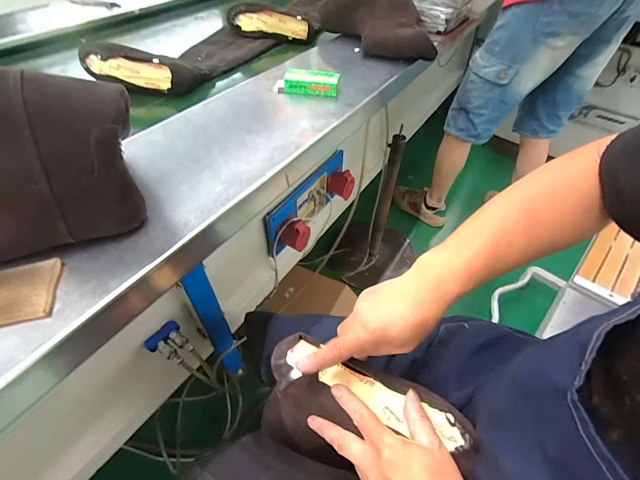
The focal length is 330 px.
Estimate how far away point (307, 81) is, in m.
0.635
